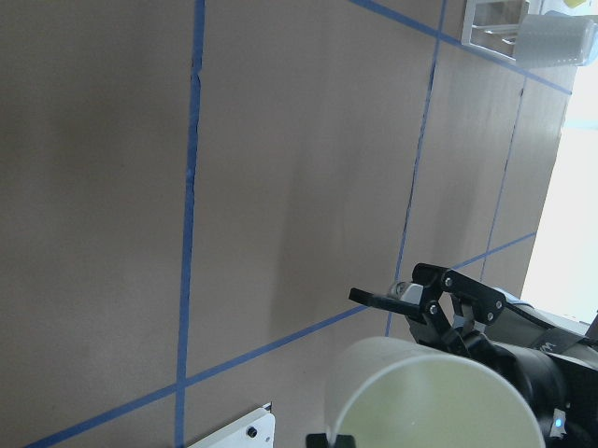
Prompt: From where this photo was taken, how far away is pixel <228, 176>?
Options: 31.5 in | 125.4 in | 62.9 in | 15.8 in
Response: 15.8 in

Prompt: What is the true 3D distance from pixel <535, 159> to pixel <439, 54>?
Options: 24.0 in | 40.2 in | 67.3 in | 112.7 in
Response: 24.0 in

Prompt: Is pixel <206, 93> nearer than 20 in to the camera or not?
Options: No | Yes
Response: Yes

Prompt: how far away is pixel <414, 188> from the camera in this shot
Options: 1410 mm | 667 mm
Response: 667 mm

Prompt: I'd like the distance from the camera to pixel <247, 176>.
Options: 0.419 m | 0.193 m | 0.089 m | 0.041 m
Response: 0.419 m

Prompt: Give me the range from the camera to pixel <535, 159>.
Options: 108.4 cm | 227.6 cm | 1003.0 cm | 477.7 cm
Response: 108.4 cm

